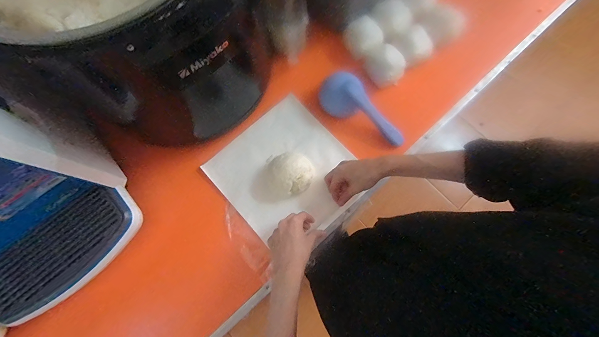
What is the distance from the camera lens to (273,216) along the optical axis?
52.4 centimetres

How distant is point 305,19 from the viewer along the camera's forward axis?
547 mm

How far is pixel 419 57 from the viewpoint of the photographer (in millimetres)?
570

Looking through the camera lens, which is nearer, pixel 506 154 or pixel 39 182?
pixel 506 154

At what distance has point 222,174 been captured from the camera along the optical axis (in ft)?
1.768

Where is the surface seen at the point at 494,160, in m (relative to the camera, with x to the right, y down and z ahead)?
(0.267, -0.011, 0.360)

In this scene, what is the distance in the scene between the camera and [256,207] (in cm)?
52.8

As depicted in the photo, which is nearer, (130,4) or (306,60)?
(130,4)

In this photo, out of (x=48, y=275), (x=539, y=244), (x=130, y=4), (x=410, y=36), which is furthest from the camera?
(x=410, y=36)

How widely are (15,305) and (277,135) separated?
52.7cm

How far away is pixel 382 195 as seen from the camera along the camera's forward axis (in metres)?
0.512

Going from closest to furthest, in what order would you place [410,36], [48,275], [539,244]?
[539,244], [48,275], [410,36]

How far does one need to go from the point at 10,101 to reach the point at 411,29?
67.2 cm

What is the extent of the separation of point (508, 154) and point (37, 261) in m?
0.734

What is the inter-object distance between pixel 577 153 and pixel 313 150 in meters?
0.387

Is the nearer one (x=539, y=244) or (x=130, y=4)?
(x=130, y=4)

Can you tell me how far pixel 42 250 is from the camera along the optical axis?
1.426 ft

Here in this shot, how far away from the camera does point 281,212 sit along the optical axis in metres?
0.525

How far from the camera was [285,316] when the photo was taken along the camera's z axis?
35.2 centimetres

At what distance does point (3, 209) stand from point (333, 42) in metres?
0.631

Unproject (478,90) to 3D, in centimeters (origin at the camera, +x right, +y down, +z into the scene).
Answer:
(39.3, -17.1, 57.7)

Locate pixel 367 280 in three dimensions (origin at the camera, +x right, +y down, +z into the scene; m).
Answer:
(0.131, 0.214, 0.503)

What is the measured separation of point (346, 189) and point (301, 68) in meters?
0.302
